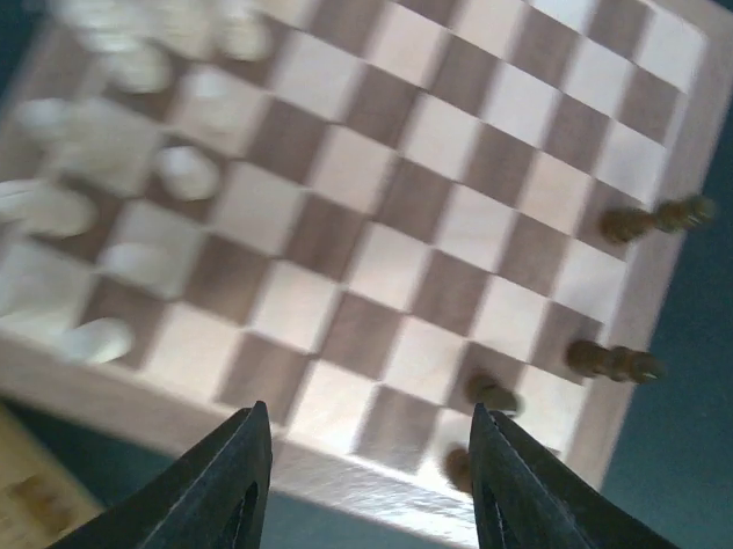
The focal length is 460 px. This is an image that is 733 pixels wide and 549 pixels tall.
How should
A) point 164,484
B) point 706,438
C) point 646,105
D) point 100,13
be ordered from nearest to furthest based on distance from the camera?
point 164,484 → point 100,13 → point 646,105 → point 706,438

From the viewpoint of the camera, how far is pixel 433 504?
0.614 feet

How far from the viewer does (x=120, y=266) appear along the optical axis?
16.9 centimetres

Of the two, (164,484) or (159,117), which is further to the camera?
(159,117)

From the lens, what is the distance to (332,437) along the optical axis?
0.595 feet

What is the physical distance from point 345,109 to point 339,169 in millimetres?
25

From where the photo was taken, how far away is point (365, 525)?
0.599 feet

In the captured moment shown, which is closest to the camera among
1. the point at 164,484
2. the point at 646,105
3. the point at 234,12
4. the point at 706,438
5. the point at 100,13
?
the point at 164,484

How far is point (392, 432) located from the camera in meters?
0.185

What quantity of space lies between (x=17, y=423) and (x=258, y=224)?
122 mm

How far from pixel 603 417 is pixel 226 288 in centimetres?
17.3

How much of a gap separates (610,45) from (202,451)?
238 mm

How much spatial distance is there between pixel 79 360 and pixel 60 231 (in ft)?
0.160

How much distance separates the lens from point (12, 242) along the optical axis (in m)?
0.165

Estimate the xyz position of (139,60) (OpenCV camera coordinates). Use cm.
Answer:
(-8.6, -8.1, 17.1)

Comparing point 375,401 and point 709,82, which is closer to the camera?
point 375,401

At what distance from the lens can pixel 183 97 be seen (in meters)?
0.176

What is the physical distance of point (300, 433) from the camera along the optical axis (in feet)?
0.588

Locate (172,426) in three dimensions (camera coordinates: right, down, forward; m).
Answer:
(-0.073, 0.058, 0.171)

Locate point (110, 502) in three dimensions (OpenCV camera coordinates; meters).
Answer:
(-0.107, 0.096, 0.190)

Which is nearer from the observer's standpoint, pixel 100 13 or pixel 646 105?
pixel 100 13

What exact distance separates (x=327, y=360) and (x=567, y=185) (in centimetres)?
13.1

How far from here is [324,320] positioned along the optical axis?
182 millimetres
